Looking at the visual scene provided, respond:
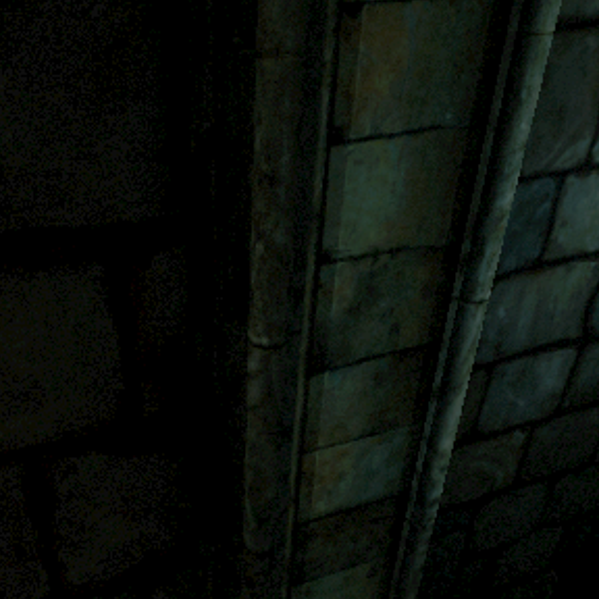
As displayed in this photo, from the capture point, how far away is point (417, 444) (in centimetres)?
159

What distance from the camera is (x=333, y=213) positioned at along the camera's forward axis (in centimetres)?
115

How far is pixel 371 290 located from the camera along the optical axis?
4.20 ft

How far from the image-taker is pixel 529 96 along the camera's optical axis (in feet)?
3.87

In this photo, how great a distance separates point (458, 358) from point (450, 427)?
0.19m

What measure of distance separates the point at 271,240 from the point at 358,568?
1.04 metres

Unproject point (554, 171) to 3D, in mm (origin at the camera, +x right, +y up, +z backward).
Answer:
(656, 344, -1874)

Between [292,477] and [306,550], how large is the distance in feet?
0.88

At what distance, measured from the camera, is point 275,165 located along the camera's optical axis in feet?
3.36

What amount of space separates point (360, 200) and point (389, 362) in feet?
1.29

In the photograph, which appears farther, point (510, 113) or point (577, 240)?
point (577, 240)

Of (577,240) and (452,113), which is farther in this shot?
(577,240)

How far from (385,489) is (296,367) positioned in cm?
50

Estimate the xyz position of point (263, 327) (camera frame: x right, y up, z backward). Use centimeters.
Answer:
(-7, -5, -119)

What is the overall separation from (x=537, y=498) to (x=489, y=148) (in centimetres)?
191

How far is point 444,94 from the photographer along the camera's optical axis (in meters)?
1.13

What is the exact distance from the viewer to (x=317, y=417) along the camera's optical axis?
1.39 metres

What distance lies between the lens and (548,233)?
1.99 meters

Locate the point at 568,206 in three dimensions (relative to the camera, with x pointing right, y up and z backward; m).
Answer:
(0.73, 0.26, -1.97)

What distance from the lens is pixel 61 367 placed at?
52.0 inches
